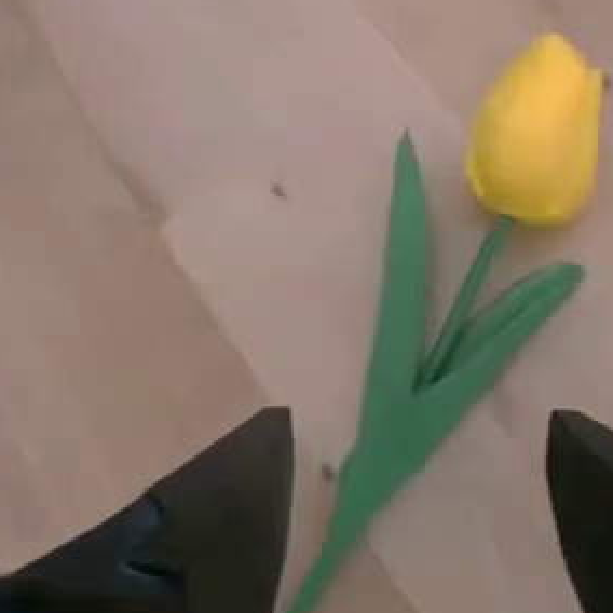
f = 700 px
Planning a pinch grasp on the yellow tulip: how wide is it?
~3.2 centimetres
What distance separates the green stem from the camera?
~18.2 centimetres
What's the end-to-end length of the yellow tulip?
~4.8 centimetres
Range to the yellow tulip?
~17.4 centimetres
